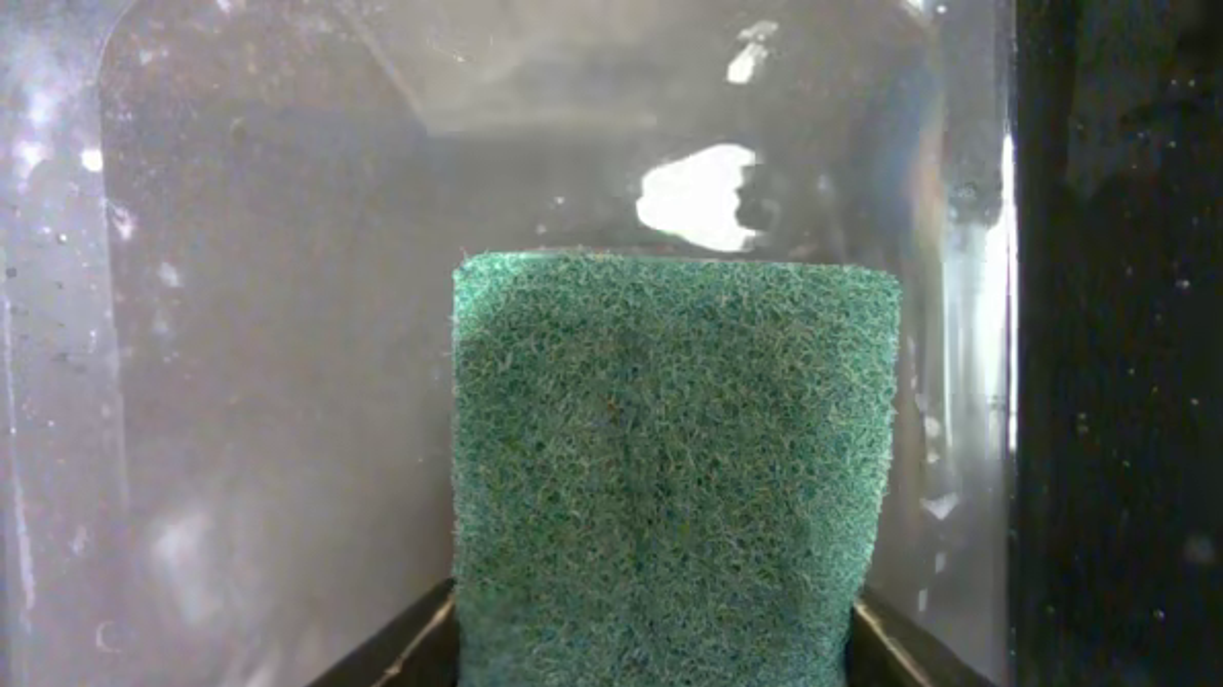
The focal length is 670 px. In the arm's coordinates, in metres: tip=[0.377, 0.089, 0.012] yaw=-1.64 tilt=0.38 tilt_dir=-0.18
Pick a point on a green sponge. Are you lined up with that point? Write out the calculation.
Green sponge: at (678, 382)
Going straight down, the gripper lands at: (649, 610)
Offset right in the picture ≈ 0.003 m
Offset up in the picture ≈ 0.033 m
Picture right, in the arm's axes = (cos(yaw), sin(yaw)) = (cos(-1.64), sin(-1.64)) = (-0.069, -0.998)
Picture up, in the arm's axes = (-sin(yaw), cos(yaw)) = (0.998, -0.069)
Move = offset right × picture right + offset up × picture up = 0.003 × (-0.069, -0.998) + 0.033 × (0.998, -0.069) = (0.033, -0.005) m
Goal = tip + move = (0.377, 0.089) + (0.033, -0.005) = (0.410, 0.084) m
Length of the move = √(0.033² + (-0.005)²) = 0.033 m
Lined up (within 0.02 m)? 0.033 ≥ 0.02, so no
